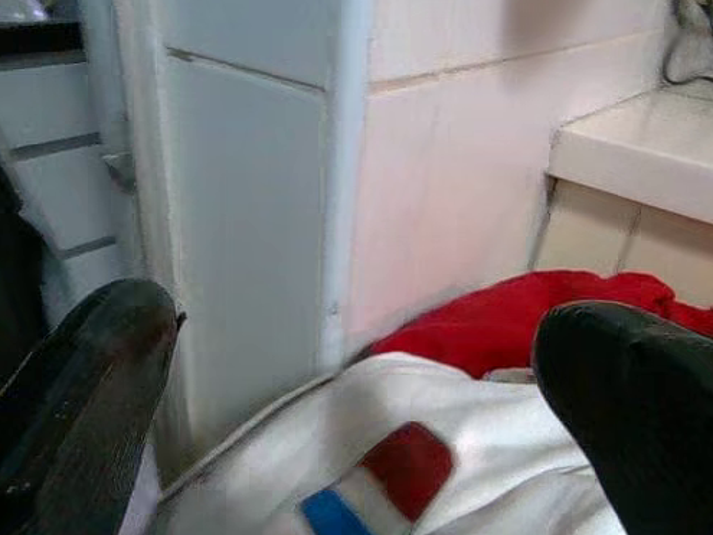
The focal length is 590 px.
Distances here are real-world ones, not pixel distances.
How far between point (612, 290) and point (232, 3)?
0.234m

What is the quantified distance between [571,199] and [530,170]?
0.052 m

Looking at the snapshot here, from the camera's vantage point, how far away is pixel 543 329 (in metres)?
0.103

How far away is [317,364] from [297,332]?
0.020m

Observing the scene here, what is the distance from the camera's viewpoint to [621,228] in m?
0.423

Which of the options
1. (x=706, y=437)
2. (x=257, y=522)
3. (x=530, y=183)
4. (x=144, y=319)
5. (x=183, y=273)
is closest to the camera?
(x=706, y=437)

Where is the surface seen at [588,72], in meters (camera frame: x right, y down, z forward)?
(0.161, -0.136, 0.417)

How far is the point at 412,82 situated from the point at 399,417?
0.150 m

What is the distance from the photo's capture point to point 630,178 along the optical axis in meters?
0.397

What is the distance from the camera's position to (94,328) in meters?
0.073

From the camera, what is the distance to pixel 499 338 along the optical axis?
0.268 meters

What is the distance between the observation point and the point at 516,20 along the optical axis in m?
0.313

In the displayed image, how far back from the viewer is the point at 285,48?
0.814 ft

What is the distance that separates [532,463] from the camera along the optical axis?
0.574 ft

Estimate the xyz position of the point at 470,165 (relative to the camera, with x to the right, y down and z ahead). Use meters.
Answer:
(0.065, -0.059, 0.338)

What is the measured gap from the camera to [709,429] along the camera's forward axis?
0.214ft

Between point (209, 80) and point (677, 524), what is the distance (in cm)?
27.4

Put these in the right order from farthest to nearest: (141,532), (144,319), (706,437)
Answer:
(141,532) > (144,319) > (706,437)

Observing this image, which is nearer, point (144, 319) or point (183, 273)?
point (144, 319)

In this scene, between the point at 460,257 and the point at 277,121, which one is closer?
the point at 277,121

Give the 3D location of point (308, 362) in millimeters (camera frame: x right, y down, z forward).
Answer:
(-26, 51, 314)

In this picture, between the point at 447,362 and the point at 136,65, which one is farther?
the point at 136,65

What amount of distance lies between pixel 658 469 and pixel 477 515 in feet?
0.332
